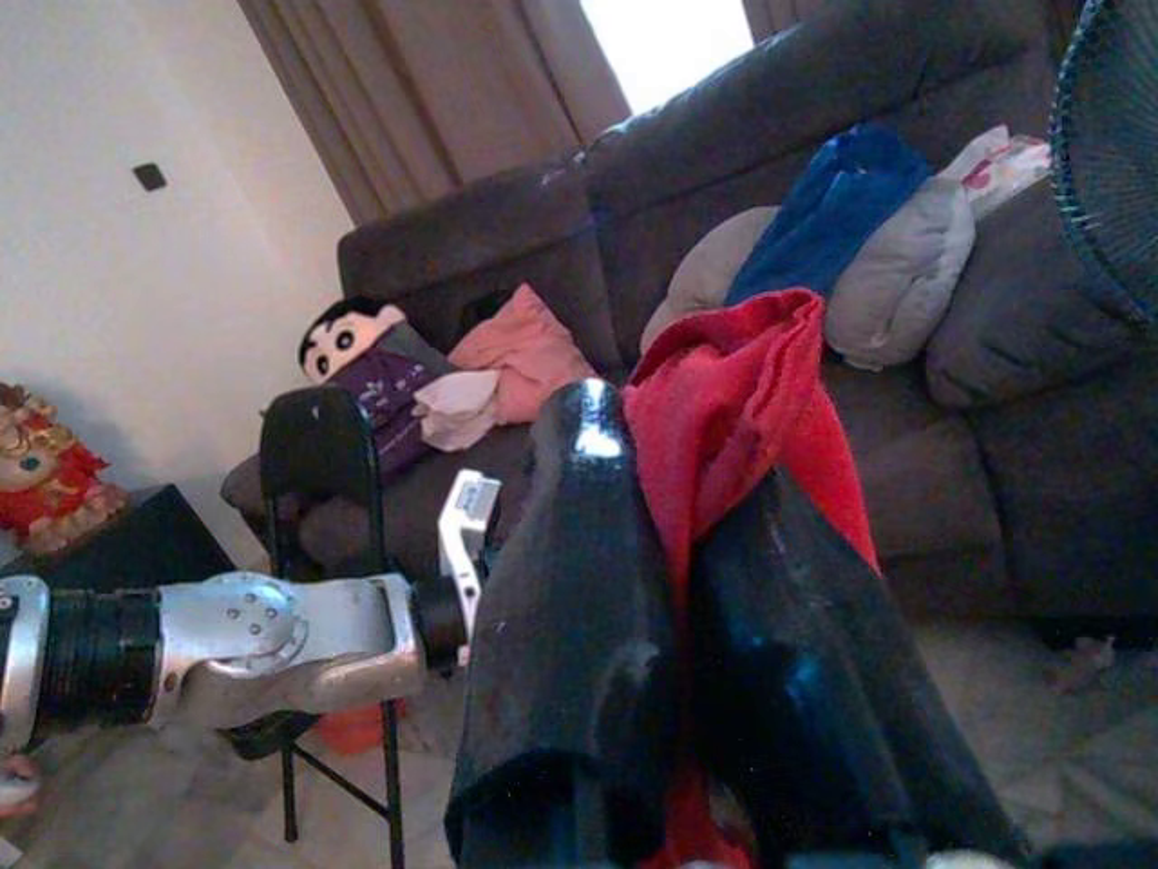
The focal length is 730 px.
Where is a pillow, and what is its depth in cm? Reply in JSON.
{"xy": [894, 290], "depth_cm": 91.6}
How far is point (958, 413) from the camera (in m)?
0.915
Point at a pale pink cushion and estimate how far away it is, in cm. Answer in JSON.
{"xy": [529, 372], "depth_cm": 144.3}
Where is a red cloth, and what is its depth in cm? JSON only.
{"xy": [726, 399], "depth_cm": 6.6}
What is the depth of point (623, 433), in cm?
7.0
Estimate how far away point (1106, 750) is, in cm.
93.3
